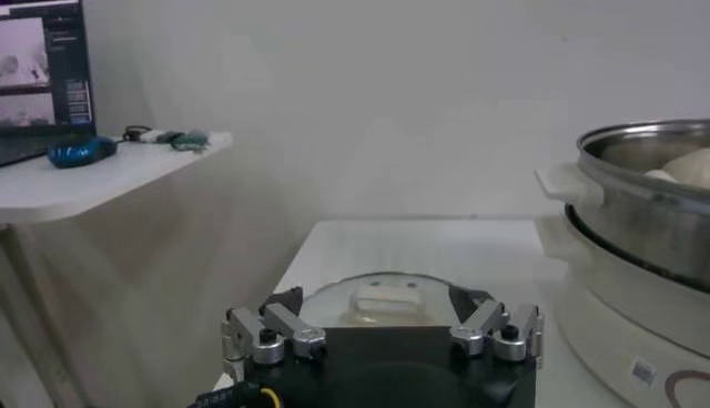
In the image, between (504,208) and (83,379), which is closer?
(504,208)

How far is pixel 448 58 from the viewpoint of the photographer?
63.7 cm

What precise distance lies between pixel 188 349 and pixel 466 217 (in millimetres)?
819

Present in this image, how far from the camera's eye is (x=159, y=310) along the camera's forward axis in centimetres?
95.6

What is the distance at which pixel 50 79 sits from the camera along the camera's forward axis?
648 mm

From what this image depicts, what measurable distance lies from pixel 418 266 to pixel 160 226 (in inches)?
25.00

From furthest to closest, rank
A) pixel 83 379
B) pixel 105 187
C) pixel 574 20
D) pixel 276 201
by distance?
pixel 83 379 → pixel 276 201 → pixel 574 20 → pixel 105 187

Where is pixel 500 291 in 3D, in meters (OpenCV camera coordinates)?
(0.199, 0.117, 0.508)

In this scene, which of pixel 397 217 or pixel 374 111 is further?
pixel 397 217

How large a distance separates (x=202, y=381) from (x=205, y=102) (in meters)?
0.775

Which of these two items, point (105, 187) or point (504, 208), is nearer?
point (105, 187)

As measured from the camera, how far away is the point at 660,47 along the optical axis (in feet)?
1.889

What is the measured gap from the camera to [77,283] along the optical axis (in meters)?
0.971

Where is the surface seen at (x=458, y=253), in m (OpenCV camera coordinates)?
(0.168, 0.077, 0.609)

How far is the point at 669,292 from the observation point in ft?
0.890

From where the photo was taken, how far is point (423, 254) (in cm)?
61.4

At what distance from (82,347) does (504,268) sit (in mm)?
1190

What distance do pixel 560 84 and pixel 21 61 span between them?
0.955 meters

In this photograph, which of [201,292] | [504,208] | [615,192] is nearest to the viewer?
[615,192]

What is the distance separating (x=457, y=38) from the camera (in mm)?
624

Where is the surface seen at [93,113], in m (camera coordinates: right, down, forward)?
(-0.476, -0.169, 0.649)

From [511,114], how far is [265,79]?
0.467 meters

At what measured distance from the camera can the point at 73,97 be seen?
2.125ft
